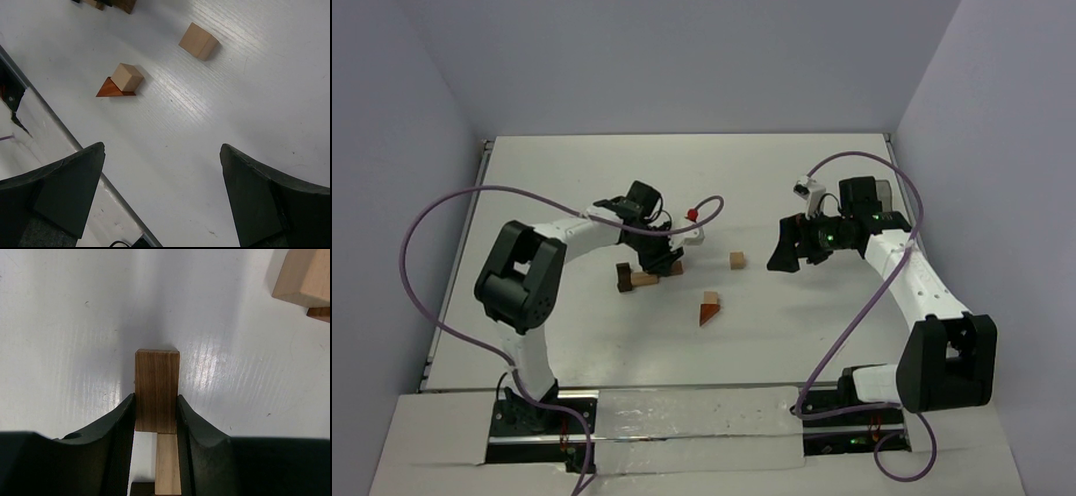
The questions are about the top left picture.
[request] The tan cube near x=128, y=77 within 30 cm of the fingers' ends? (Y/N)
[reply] Y.
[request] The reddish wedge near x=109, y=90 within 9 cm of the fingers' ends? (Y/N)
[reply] N.
